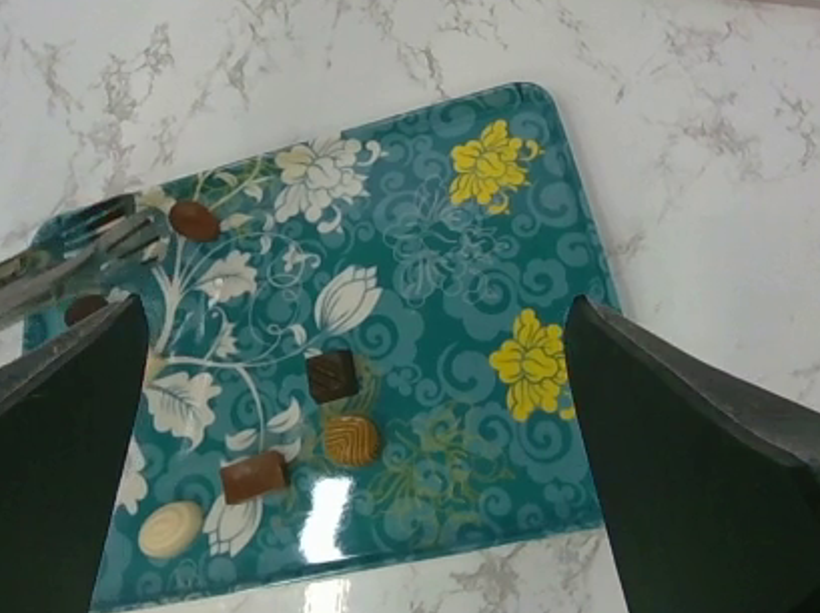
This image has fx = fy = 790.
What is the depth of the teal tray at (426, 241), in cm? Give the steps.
True size ≈ 26.6 cm
Edge pixels: (301, 145), (373, 563)
Size in the image = sqrt((373 - 301)^2 + (563 - 145)^2) = 424 px
Depth = focal length * true size / size in the image = 790 * 26.6 / 424 = 49.6 cm
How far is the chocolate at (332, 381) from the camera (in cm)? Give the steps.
True size ≈ 2.7 cm
Edge pixels: (327, 352), (336, 399)
Size in the image = sqrt((336 - 327)^2 + (399 - 352)^2) = 48 px
Depth = focal length * true size / size in the image = 790 * 2.7 / 48 = 44.4 cm
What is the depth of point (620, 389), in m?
0.118
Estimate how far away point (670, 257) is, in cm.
43.8
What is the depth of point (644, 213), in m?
0.453
